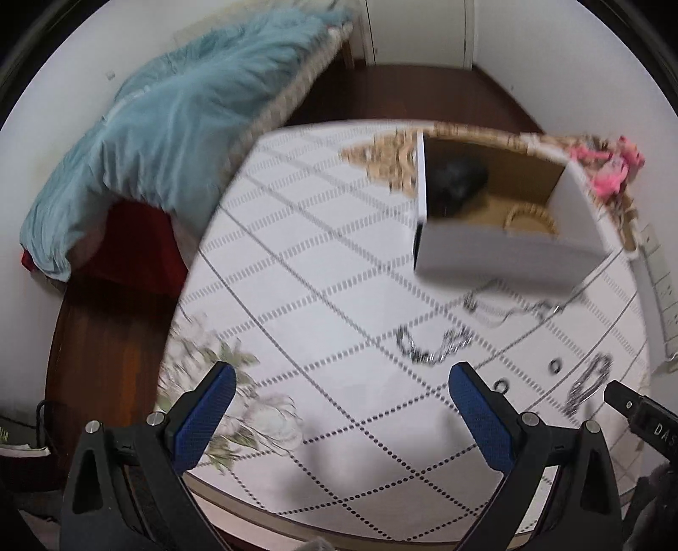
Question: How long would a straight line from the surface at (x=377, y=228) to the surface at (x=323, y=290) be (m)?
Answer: 0.083 m

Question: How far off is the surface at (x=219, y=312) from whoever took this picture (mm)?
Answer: 238 mm

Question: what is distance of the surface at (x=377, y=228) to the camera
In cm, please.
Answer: 25.2 cm

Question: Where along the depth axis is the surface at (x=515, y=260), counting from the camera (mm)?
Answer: 176 mm

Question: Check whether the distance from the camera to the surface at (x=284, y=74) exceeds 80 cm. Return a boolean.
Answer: False

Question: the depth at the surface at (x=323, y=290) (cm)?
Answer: 23.1 cm

